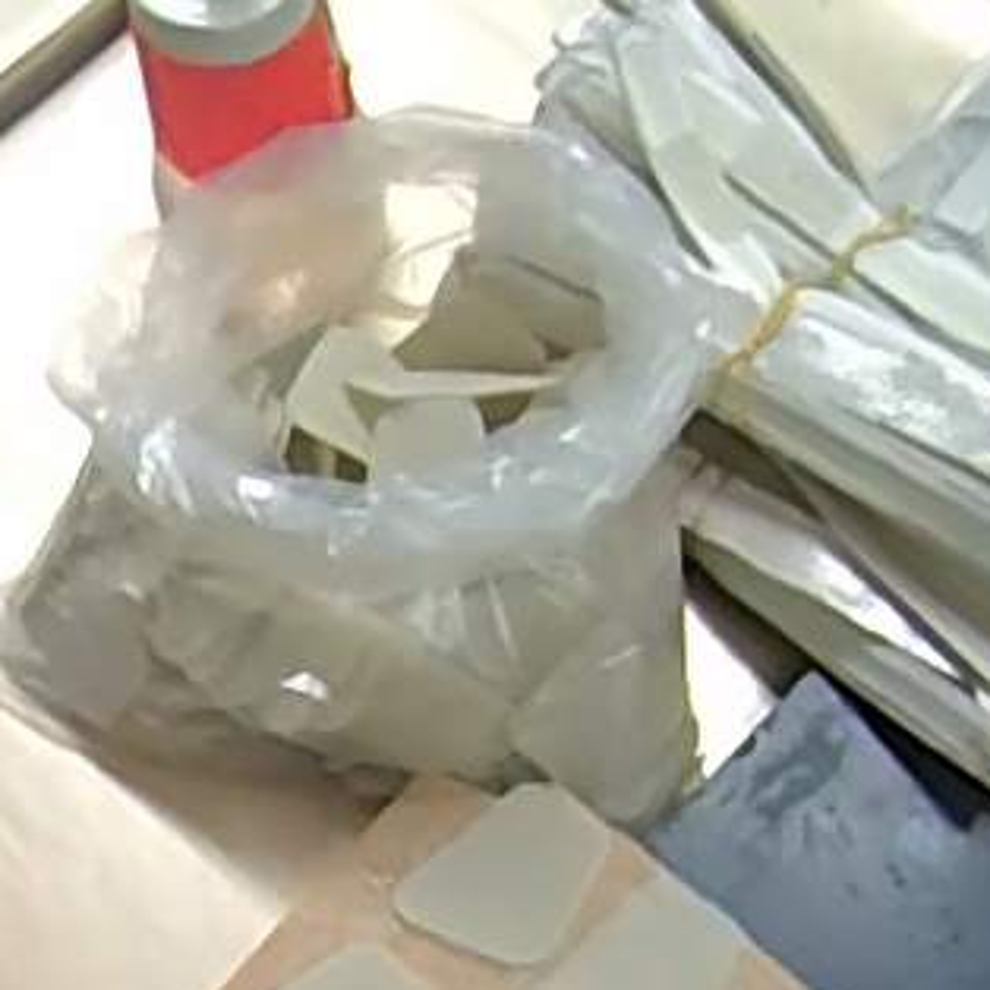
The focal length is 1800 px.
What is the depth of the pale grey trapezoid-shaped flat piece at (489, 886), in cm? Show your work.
Endpoints: (555, 786), (458, 948)
True size ≈ 4.7 cm
Size in the image = √((555 − 458)² + (948 − 786)²) = 189 px
Depth = focal length × true size ÷ size in the image = 1800 × 4.7 ÷ 189 = 44.8 cm
